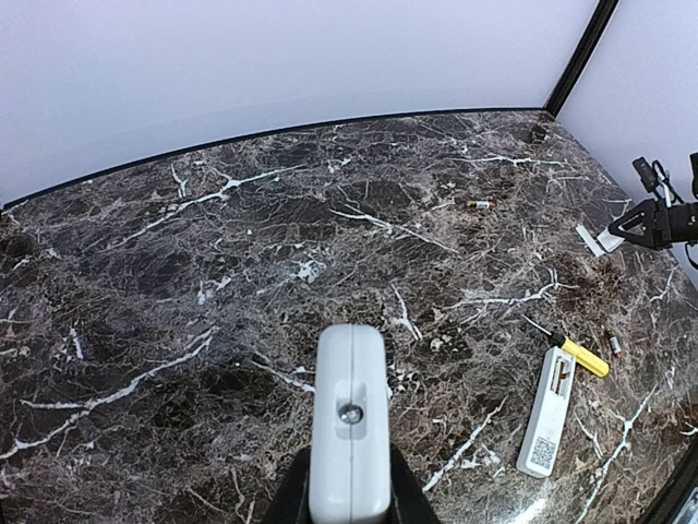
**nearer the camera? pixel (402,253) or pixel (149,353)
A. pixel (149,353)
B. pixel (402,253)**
A

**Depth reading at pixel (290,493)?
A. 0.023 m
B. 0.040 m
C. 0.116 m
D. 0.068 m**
D

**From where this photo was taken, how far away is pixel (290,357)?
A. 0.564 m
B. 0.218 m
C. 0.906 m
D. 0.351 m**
D

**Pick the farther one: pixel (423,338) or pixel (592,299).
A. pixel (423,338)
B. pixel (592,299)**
B

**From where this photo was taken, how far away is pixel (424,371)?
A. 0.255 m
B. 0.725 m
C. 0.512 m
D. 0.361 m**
D

